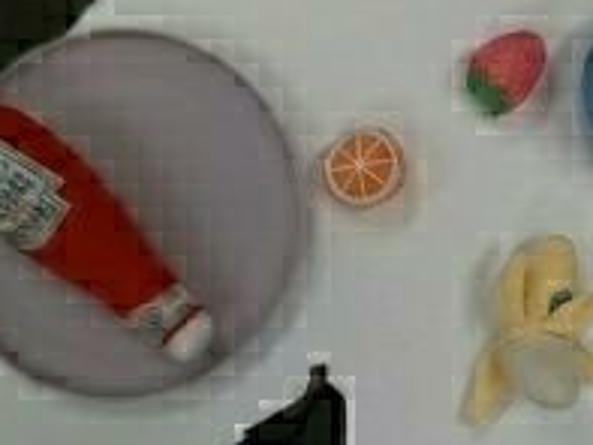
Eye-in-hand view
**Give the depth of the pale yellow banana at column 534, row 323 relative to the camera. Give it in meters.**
Approximately 0.583 m

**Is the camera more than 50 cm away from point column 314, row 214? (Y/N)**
Y

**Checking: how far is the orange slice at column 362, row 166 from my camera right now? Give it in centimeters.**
Approximately 59.2 cm

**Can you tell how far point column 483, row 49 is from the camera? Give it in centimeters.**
Approximately 59.1 cm

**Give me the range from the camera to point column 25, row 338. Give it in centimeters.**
Approximately 62.3 cm

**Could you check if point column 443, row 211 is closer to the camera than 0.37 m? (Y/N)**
N

